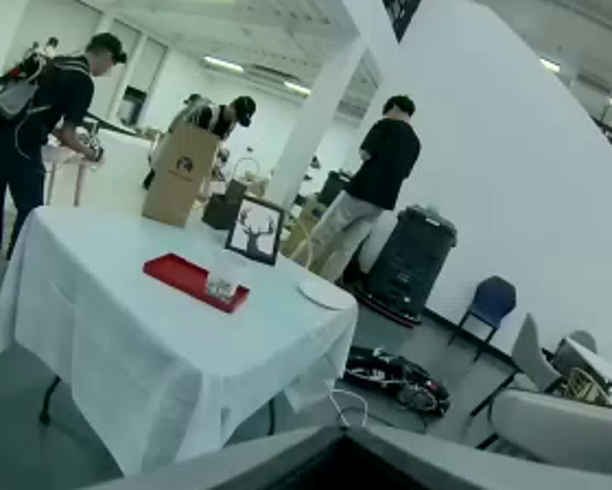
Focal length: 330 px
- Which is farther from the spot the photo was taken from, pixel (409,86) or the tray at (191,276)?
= pixel (409,86)
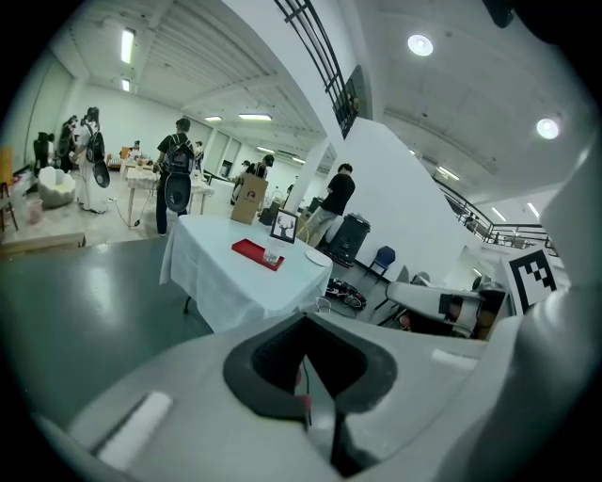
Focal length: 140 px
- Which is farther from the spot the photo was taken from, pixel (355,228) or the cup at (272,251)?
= pixel (355,228)
